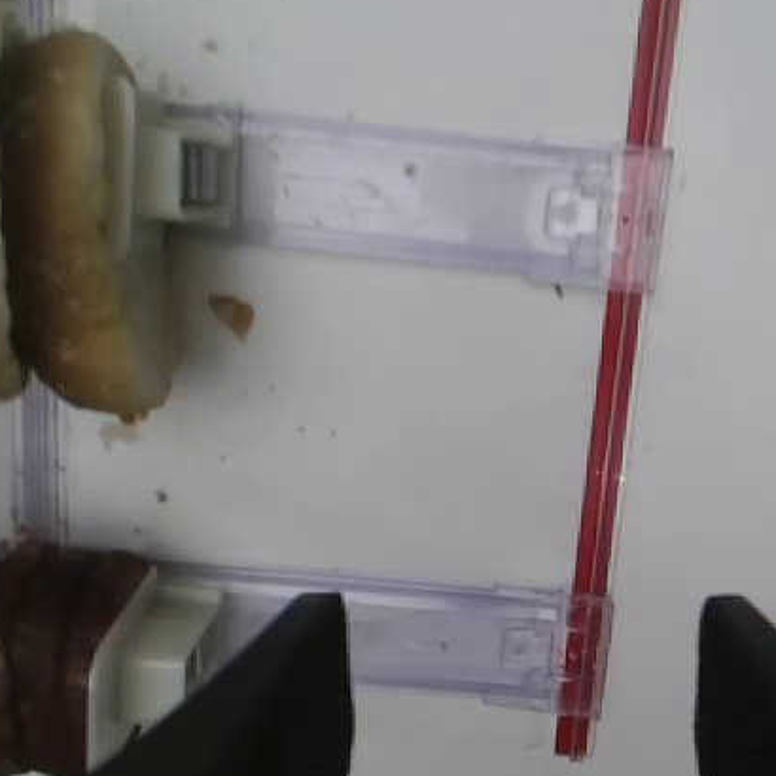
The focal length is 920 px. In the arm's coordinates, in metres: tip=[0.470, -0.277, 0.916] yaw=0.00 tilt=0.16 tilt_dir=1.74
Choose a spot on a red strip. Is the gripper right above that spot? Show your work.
Red strip: pixel (616, 385)
Where the gripper would land: (534, 409)
Gap right in the image: about 0.024 m
Gap up in the image: about 0.007 m
Image right, in the arm's axes = (cos(yaw), sin(yaw)) = (cos(0.00), sin(0.00)) = (1.000, 0.000)
Image up, in the arm's axes = (-sin(yaw), cos(yaw)) = (0.000, 1.000)
Move = gap right * image right + gap up * image up = 0.024 * (1.000, 0.000) + 0.007 * (0.000, 1.000) = (0.024, 0.007) m
Target = tip + move = (0.470, -0.277) + (0.024, 0.007) = (0.494, -0.270) m
Length of the move = sqrt(0.024^2 + 0.007^2) = 0.025 m
Lined up (within 0.02 m)? 0.025 >= 0.02, so no
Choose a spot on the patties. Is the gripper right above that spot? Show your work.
Patties: pixel (0, 670)
Where the gripper would land: (534, 409)
Gap right in the image: about -0.126 m
Gap up in the image: about -0.053 m
Image right, in the arm's axes = (cos(yaw), sin(yaw)) = (cos(0.00), sin(0.00)) = (1.000, 0.000)
Image up, in the arm's axes = (-sin(yaw), cos(yaw)) = (0.000, 1.000)
Move = gap right * image right + gap up * image up = -0.126 * (1.000, 0.000) + (-0.053) * (0.000, 1.000) = (-0.126, -0.053) m
Target = tip + move = (0.470, -0.277) + (-0.126, -0.053) = (0.344, -0.330) m
Length of the move = sqrt((-0.126)^2 + (-0.053)^2) = 0.137 m
Lined up (within 0.02 m)? 0.137 >= 0.02, so no
